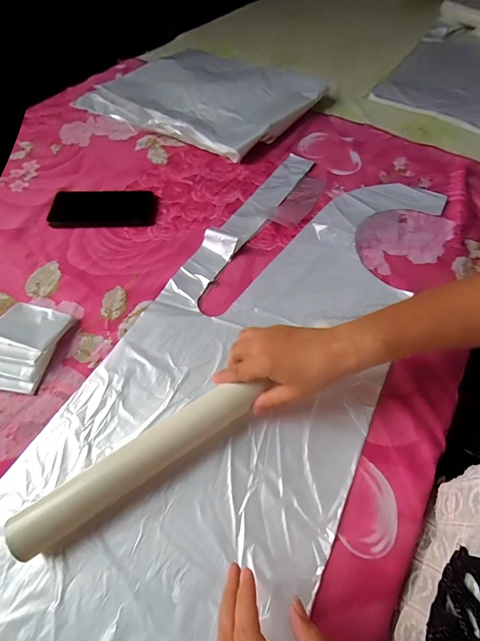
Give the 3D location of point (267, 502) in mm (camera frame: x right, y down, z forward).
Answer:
(27, 176, 303)

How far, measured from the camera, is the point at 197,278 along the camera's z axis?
1.445 ft

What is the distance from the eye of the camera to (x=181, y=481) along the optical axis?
1.026ft

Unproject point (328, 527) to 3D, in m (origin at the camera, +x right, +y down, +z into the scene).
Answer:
(0.082, 0.192, 0.291)

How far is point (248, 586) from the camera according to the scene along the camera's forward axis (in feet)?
0.711

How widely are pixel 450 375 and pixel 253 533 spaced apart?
279 mm

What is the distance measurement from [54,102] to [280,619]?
92.6 centimetres

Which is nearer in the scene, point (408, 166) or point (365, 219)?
point (365, 219)

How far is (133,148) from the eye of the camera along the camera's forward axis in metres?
0.608

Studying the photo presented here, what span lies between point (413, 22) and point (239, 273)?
3.501ft

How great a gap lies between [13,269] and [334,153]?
58.3 centimetres

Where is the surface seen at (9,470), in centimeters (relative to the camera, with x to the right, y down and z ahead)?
(-23.0, 14.9, 31.2)

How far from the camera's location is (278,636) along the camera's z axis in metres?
0.253

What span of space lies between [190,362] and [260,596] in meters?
0.229

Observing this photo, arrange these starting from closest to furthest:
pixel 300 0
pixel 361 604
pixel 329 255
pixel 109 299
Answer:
pixel 361 604
pixel 109 299
pixel 329 255
pixel 300 0

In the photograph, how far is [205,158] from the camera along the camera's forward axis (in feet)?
1.928

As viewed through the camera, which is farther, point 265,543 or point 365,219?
point 365,219

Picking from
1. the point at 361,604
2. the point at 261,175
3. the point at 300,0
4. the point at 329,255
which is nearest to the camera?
the point at 361,604

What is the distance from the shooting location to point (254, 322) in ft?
1.342

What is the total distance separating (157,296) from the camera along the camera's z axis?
1.405 feet

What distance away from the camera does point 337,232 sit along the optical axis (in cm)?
47.4

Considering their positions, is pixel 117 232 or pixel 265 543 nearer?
pixel 265 543

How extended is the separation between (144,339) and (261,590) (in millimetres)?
279
